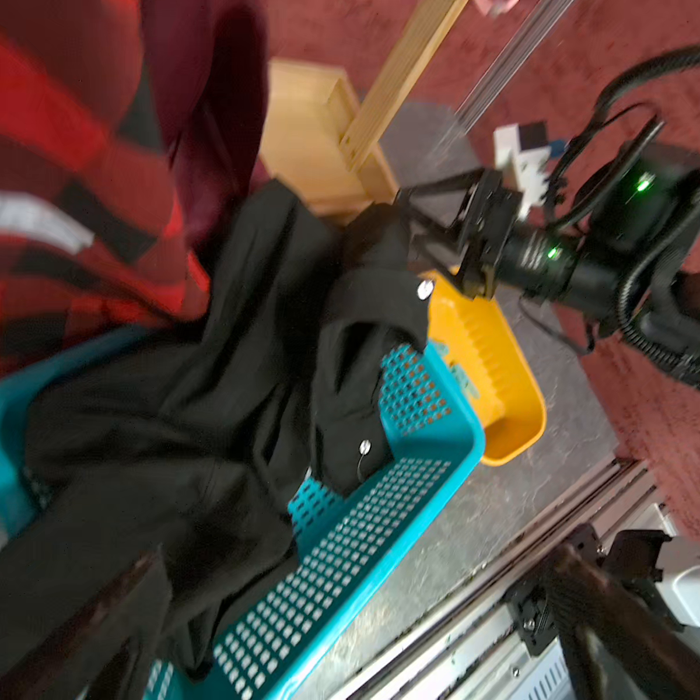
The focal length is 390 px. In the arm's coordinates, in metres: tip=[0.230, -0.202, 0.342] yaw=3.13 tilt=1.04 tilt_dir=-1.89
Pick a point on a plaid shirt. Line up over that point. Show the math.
Plaid shirt: at (18, 220)
Spot straight below the gripper: (231, 572)
Error right in the image ≈ -0.126 m
Error up in the image ≈ 0.133 m
Image right, in the arm's axes = (cos(yaw), sin(yaw)) = (cos(3.13), sin(3.13)) = (-1.000, 0.012)
Image up, in the arm's axes = (-sin(yaw), cos(yaw)) = (-0.012, -1.000)
Move = error right × image right + error up × image up = -0.126 × (-1.000, 0.012) + 0.133 × (-0.012, -1.000) = (0.124, -0.135) m
Target = tip + move = (0.230, -0.202) + (0.124, -0.135) = (0.354, -0.337) m
Length of the move = √(0.124² + (-0.135)²) = 0.183 m
Lined up to begin with (within 0.02 m)? 0.183 ≥ 0.02, so no
